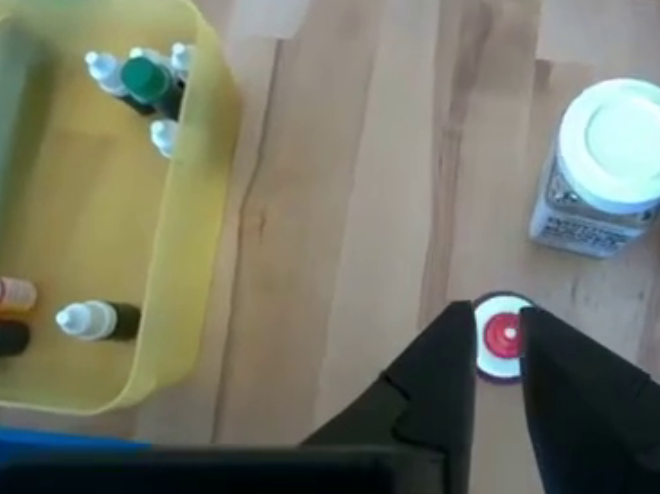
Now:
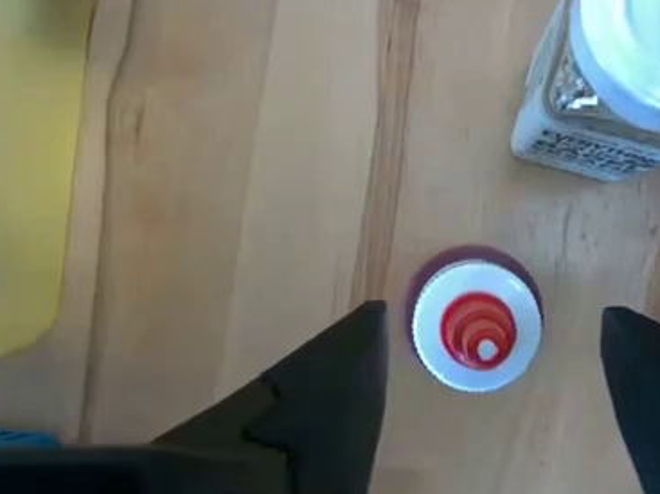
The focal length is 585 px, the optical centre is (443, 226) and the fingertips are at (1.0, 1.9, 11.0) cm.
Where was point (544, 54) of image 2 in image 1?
[546, 169]
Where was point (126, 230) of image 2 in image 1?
[250, 297]
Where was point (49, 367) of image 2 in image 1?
[190, 396]
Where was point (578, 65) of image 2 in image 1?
[563, 175]
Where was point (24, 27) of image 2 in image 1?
[202, 160]
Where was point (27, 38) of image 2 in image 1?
[203, 167]
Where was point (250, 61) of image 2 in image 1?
[342, 177]
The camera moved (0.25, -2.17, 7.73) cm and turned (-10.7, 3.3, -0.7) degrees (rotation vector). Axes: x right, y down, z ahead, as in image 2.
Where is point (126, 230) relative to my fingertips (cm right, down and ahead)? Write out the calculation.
Match in image 1: (250, 297)
Lens distortion: small
Without the rotation = (250, 297) rotated by (10.7, -3.3, 0.7) degrees = (213, 185)
Disparity in x = 213 - 126 = 87 px
Pixels from centre = 213 - 443 = -230 px
Depth = (focal length · move right - pixels from centre · move ahead) / disparity = (585 · 0.25 - (-230) · 7.73) / 87 = (146.25 - (-1777.9)) / 87 = 1924.15 / 87 = 22.1 cm
Right of the camera ≈ -12.1 cm
Down from the camera ≈ 0.1 cm
Offset = (right, down, depth) - fingertips = (-12.1, 0.1, 22.1) - (1.0, 1.9, 11.0) = (-13.1, -1.8, 11.1) cm
Would closing now pinch that exact spot? no
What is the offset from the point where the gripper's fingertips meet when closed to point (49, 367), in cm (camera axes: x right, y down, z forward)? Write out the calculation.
Match in image 1: (190, 396)
Lens distortion: small
Without the rotation = (190, 396) rotated by (10.7, -3.3, 0.7) degrees = (157, 282)
Disparity in x = 157 - 49 = 108 px
Pixels from centre = 157 - 443 = -286 px
Depth = (focal length · move right - pixels from centre · move ahead) / disparity = (585 · 0.25 - (-286) · 7.73) / 108 = (146.25 - (-2210.78)) / 108 = 2357.03 / 108 = 21.8 cm
Right of the camera ≈ -14.9 cm
Down from the camera ≈ 5.3 cm
Offset = (right, down, depth) - fingertips = (-14.9, 5.3, 21.8) - (1.0, 1.9, 11.0) = (-15.9, 3.4, 10.8) cm
Would closing now pinch that exact spot? no
